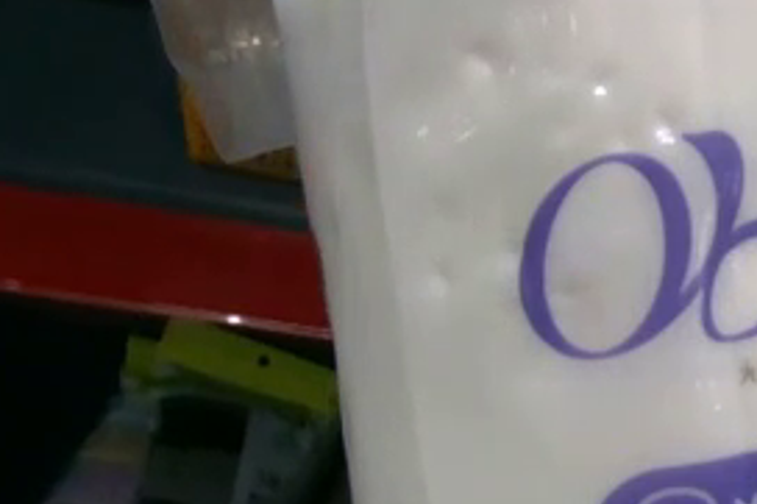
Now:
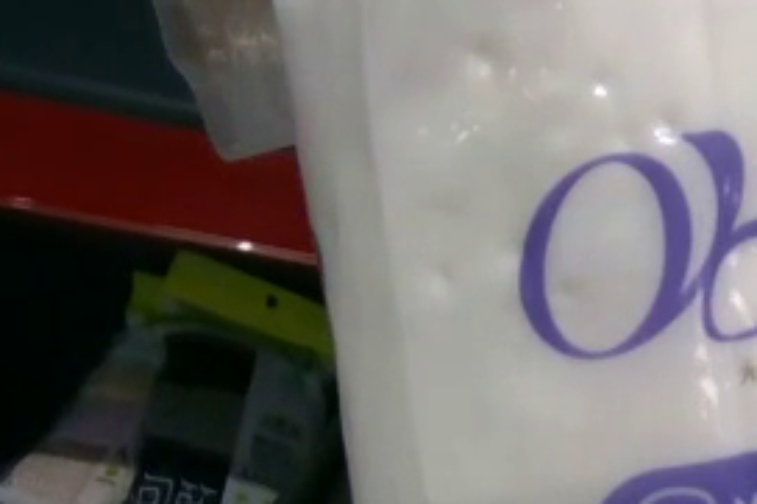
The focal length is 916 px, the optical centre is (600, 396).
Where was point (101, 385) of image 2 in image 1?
[98, 449]
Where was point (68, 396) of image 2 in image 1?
[65, 461]
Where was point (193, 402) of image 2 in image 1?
[188, 463]
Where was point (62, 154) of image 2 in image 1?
[59, 240]
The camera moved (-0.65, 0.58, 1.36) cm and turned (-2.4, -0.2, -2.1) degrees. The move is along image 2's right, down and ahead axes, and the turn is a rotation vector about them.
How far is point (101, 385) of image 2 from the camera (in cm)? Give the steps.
Match in image 1: (98, 449)
Lens distortion: small
Without the rotation = (98, 449) rotated by (2.4, 0.2, 2.1) degrees = (102, 392)
Disparity in y = 392 - 385 = 7 px, too small to triangulate
Estimated depth: about 66.6 cm
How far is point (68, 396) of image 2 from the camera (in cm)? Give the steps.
Match in image 1: (65, 461)
Lens distortion: small
Without the rotation = (65, 461) rotated by (2.4, 0.2, 2.1) degrees = (69, 403)
Disparity in y = 403 - 396 = 7 px, too small to triangulate
Estimated depth: about 68.9 cm
